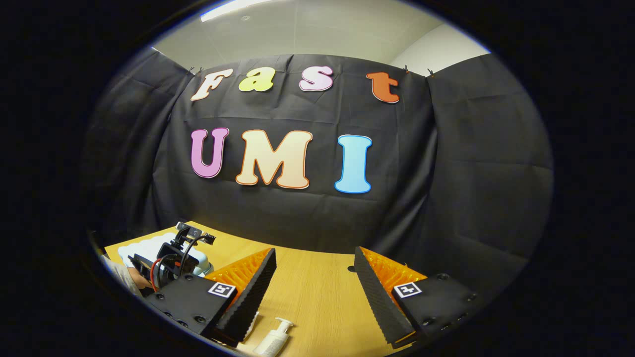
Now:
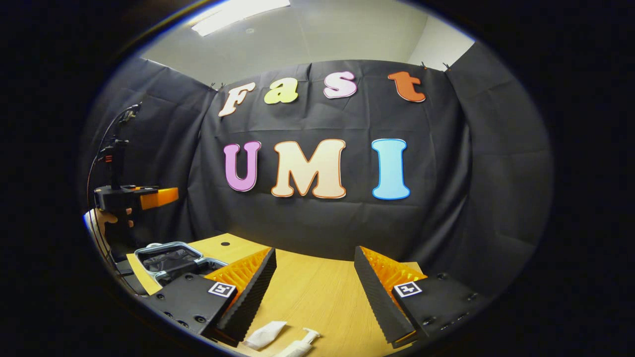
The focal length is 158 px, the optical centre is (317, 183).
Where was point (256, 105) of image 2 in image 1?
[230, 91]
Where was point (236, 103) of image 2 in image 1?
[210, 88]
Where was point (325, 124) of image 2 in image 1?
[295, 116]
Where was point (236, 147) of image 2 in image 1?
[204, 132]
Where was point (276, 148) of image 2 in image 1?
[243, 135]
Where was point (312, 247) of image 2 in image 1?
[274, 236]
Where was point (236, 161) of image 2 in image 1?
[202, 147]
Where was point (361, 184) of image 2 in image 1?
[325, 176]
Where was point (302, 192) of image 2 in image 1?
[266, 181]
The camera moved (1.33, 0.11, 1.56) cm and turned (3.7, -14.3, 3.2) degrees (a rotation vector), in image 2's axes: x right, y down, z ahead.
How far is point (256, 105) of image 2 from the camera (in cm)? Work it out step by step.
Match in image 1: (230, 91)
Lens distortion: too large to triangulate
Depth ≈ 86.7 cm
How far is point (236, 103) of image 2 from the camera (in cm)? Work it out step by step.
Match in image 1: (210, 88)
Lens distortion: too large to triangulate
Depth ≈ 91.9 cm
